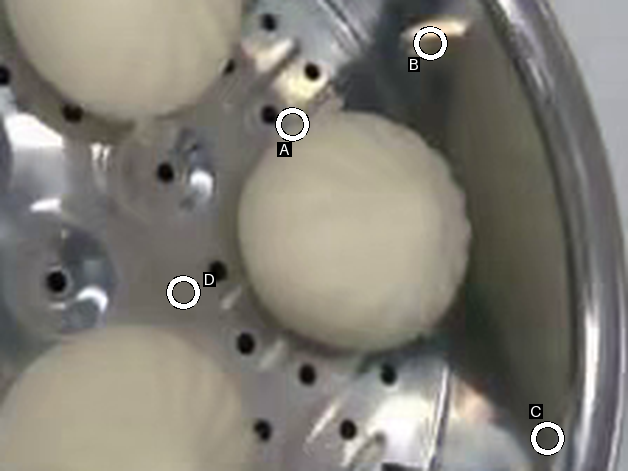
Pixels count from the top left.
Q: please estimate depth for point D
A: 0.287m.
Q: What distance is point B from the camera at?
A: 0.313m.
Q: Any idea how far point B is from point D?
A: 0.114m.
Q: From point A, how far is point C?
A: 0.124m.
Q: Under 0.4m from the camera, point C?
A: Yes.
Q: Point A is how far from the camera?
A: 0.309m.
